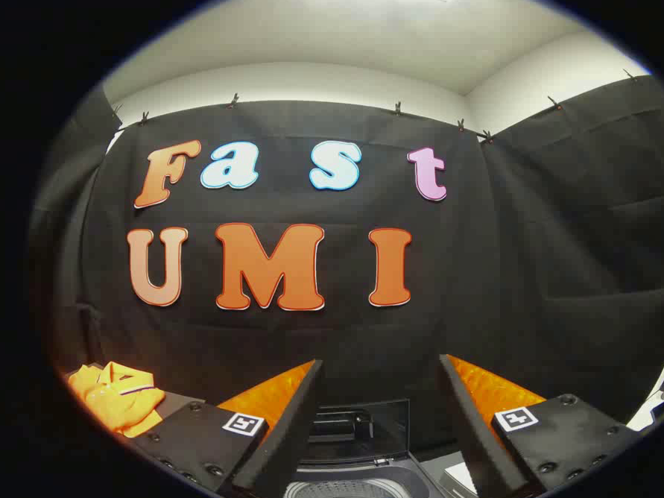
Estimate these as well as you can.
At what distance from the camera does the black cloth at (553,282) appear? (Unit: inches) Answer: 26.4
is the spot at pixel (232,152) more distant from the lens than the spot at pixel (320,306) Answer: yes
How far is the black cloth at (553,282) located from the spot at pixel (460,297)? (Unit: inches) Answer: 16.4
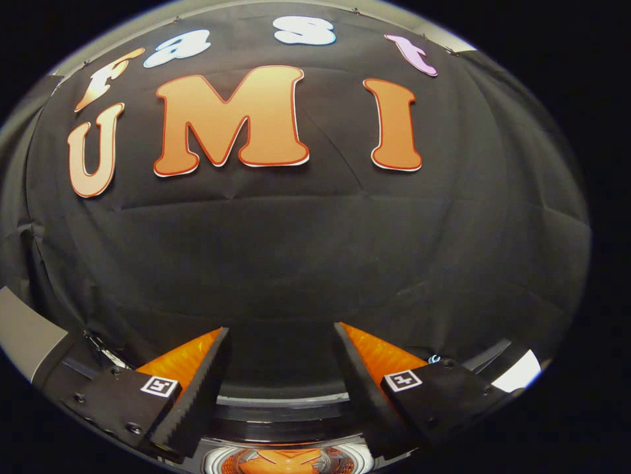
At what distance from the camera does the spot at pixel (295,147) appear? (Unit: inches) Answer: 16.6
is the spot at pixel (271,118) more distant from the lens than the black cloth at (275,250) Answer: no
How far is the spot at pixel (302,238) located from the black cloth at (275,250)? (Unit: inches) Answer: 2.8
